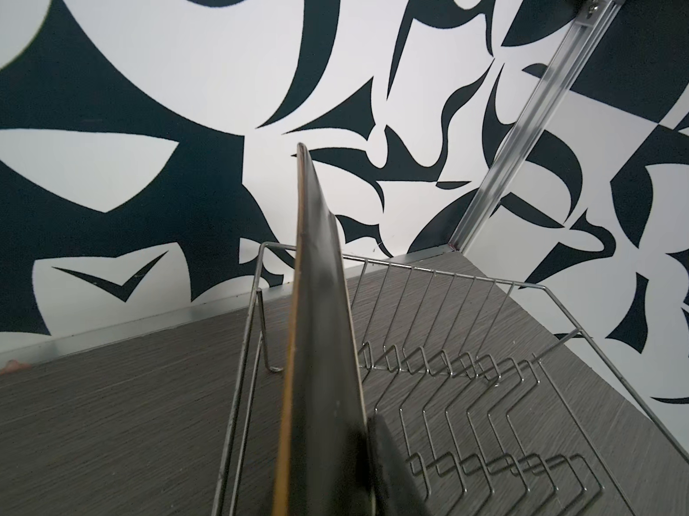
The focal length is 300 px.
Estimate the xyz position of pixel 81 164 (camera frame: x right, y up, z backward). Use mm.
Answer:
(-200, 67, -225)

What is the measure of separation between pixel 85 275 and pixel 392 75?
361mm

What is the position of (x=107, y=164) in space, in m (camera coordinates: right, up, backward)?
(-0.188, 0.070, -0.234)

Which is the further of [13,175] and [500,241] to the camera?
[500,241]

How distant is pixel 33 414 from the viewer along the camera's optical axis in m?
0.223

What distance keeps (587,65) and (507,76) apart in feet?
0.447

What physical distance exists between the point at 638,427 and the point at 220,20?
631mm

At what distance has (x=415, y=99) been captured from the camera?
0.370 metres

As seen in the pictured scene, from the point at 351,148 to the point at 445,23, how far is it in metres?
0.160

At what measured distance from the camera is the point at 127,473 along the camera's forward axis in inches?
8.43

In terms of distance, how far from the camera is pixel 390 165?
414mm

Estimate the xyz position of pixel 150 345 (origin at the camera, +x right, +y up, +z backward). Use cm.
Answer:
(-18.9, -8.0, -28.8)

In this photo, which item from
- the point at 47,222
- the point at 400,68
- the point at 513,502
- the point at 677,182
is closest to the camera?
the point at 47,222

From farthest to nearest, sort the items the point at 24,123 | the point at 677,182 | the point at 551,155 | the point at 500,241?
the point at 500,241 > the point at 551,155 > the point at 677,182 > the point at 24,123

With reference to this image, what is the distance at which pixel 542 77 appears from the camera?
0.479 m

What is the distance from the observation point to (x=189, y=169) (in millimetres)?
270

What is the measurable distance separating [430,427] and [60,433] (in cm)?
28.5

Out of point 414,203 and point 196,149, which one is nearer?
point 196,149

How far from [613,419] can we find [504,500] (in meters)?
0.234

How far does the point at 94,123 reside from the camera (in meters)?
0.215

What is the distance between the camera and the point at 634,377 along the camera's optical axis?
0.465m

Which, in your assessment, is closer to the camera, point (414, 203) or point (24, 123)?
point (24, 123)

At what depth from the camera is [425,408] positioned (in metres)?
0.313
